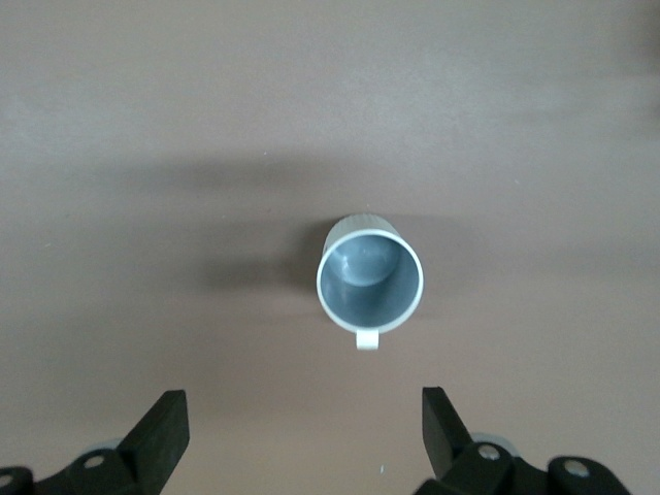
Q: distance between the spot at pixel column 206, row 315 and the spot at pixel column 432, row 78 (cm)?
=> 31.9 centimeters
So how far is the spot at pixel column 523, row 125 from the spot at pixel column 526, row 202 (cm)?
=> 7.1 centimeters
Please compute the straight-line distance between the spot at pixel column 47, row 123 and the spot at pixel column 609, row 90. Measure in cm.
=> 51.3 centimeters
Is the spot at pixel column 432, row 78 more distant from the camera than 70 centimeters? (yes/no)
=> no
